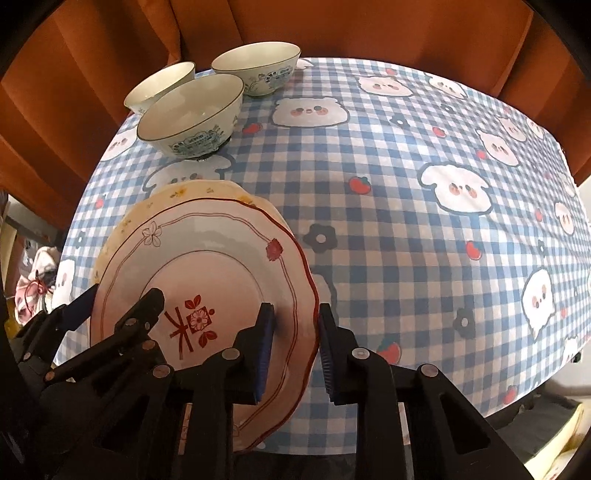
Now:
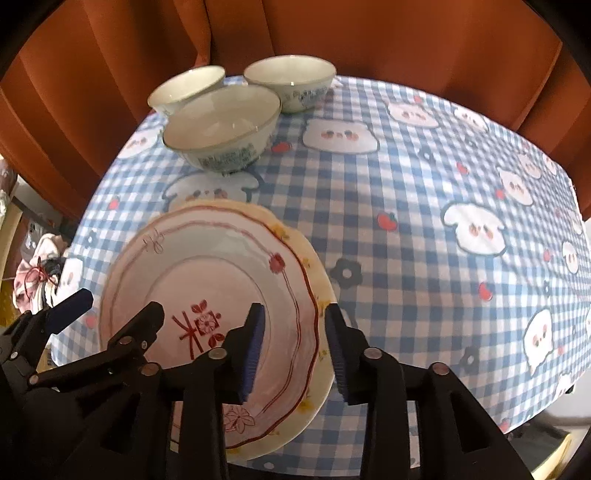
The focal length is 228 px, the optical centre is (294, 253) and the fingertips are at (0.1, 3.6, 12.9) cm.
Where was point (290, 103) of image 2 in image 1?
[257, 86]
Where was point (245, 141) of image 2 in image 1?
[210, 123]
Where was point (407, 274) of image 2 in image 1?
[385, 235]
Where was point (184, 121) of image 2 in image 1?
[156, 114]
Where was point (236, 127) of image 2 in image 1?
[206, 114]
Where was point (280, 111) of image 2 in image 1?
[246, 93]
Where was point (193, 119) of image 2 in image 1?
[164, 111]
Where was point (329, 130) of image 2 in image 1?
[298, 107]
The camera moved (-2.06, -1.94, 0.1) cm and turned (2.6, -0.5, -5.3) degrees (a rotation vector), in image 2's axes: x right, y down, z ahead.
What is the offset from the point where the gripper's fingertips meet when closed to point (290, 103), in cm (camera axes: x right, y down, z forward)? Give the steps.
In image 1: (257, 86)
Lens distortion: too large to triangulate
Depth ≈ 24.6 cm
Right of the camera ≈ -0.5 cm
Down from the camera ≈ -19.1 cm
Offset = (right, down, depth) - fingertips = (-0.5, -19.1, 24.6) - (0.1, 3.6, 12.9) = (-0.6, -22.7, 11.7) cm
Between the fingers? no
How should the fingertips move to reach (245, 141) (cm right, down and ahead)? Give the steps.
In image 1: (210, 123)
Lens distortion: too large to triangulate
Depth ≈ 17.3 cm
Right of the camera ≈ -4.1 cm
Down from the camera ≈ -9.5 cm
Offset = (right, down, depth) - fingertips = (-4.1, -9.5, 17.3) - (0.1, 3.6, 12.9) = (-4.2, -13.1, 4.4) cm
Between the fingers? no
